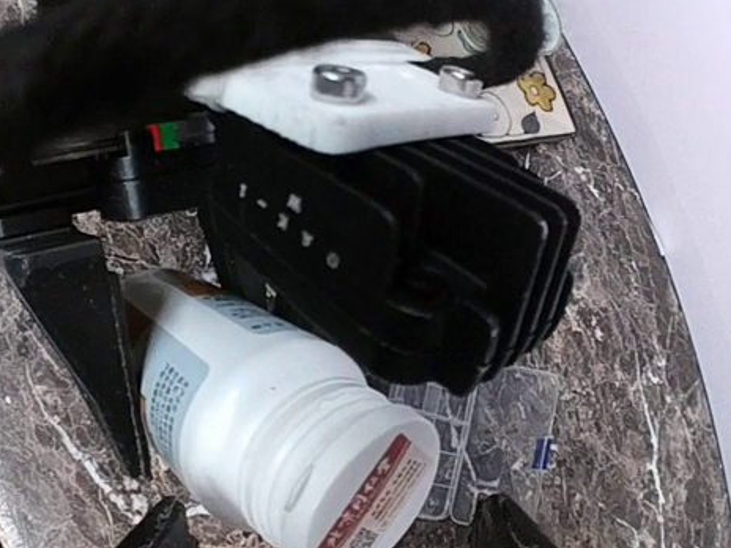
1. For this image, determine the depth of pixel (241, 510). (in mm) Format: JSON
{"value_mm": 102}
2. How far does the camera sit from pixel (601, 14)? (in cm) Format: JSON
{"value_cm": 58.2}
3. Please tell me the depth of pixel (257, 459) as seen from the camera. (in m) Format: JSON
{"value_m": 0.099}
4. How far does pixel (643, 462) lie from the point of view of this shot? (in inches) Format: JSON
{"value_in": 19.9}
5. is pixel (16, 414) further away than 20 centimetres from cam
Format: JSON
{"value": true}
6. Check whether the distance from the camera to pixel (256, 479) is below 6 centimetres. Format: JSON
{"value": false}
